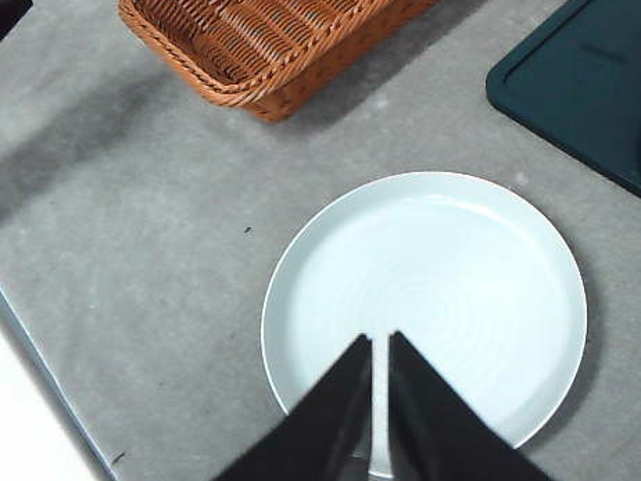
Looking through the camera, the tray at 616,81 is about 41.0 cm away.
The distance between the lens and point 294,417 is 9.1 cm.
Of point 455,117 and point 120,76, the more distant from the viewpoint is point 120,76.
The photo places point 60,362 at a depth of 43.2 cm.
